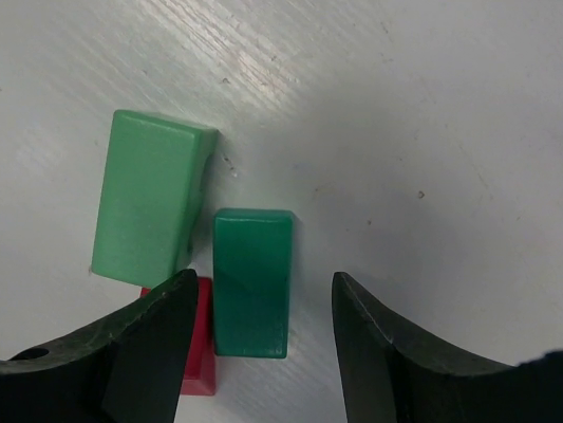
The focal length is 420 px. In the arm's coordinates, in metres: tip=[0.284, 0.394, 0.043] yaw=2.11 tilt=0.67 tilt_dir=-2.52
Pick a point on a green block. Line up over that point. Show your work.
Green block: at (157, 153)
Spot straight below the gripper: (264, 274)
Gap right in the picture: about -0.033 m
Gap up in the picture: about 0.044 m
Picture right, in the arm's axes = (cos(yaw), sin(yaw)) = (cos(2.11), sin(2.11)) = (-0.513, 0.858)
Picture up, in the arm's axes = (-sin(yaw), cos(yaw)) = (-0.858, -0.513)
Move = gap right * picture right + gap up * picture up = -0.033 * (-0.513, 0.858) + 0.044 * (-0.858, -0.513) = (-0.021, -0.051) m
Goal = tip + move = (0.284, 0.394) + (-0.021, -0.051) = (0.263, 0.343) m
Distance to move = sqrt((-0.021)^2 + (-0.051)^2) = 0.055 m
Already lined up (within 0.02 m)? 0.055 >= 0.02, so no
